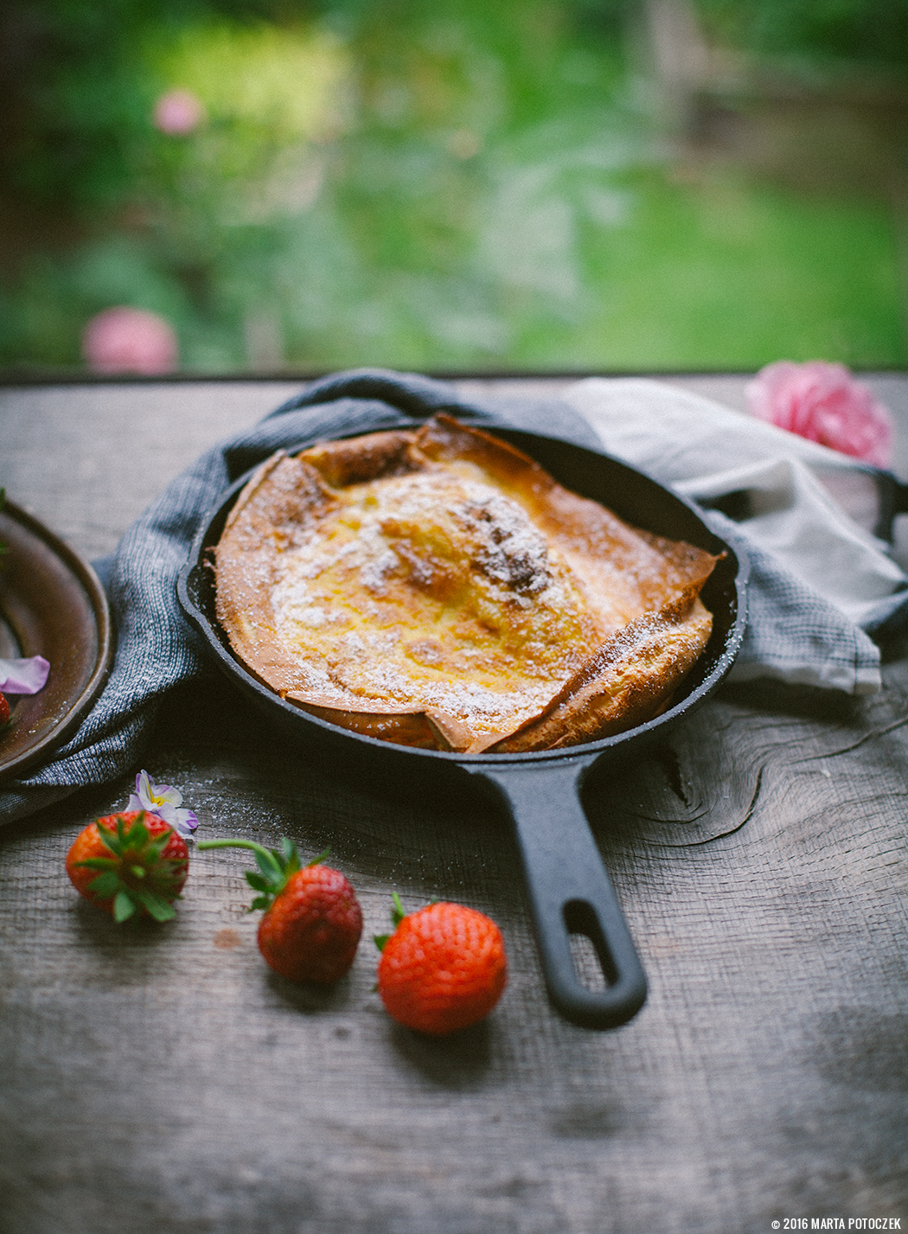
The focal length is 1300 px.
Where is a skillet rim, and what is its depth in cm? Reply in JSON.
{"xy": [457, 757], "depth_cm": 44.0}
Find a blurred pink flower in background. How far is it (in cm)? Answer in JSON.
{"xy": [823, 407], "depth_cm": 67.4}
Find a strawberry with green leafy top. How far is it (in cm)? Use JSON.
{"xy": [301, 912], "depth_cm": 42.1}
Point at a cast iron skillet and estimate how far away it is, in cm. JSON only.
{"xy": [538, 773], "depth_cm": 43.4}
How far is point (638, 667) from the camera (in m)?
0.474
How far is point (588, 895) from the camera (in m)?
0.409
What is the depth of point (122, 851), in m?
0.433
